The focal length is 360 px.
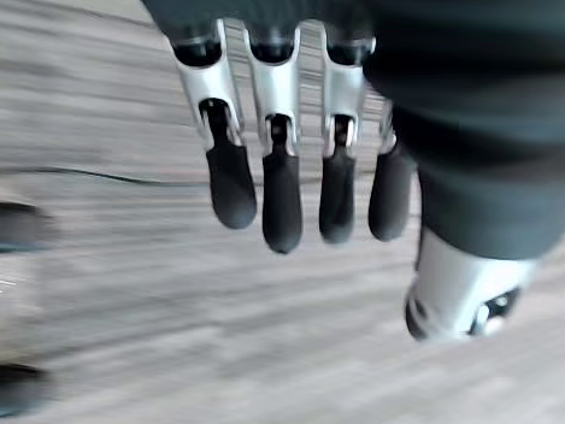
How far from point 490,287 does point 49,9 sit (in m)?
0.670

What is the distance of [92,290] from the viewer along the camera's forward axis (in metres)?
0.568

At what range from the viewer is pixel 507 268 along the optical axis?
135 mm

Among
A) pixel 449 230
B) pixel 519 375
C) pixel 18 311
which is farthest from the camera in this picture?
pixel 519 375

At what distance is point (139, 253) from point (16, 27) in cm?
35.6

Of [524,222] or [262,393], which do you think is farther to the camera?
[262,393]

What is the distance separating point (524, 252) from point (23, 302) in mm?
616

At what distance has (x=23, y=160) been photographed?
535mm

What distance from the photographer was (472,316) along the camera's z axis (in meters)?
0.164

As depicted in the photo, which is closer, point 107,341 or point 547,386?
point 107,341

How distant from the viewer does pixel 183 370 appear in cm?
61.6

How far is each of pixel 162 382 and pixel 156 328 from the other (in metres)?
0.087

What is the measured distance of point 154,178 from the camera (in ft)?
1.991

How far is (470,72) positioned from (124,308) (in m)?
0.618

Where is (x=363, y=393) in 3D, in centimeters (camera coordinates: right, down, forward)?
(17.4, 38.9, 76.7)

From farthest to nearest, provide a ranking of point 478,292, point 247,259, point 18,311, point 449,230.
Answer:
1. point 247,259
2. point 18,311
3. point 478,292
4. point 449,230

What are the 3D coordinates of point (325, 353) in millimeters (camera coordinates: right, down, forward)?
(89, 287, 732)

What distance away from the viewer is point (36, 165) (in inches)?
21.35

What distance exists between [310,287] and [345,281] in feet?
0.280

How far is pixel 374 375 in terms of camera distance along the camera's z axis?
0.782 metres

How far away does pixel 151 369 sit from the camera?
59.6 centimetres

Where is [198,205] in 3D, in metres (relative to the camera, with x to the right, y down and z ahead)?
(-0.142, -0.011, 0.634)
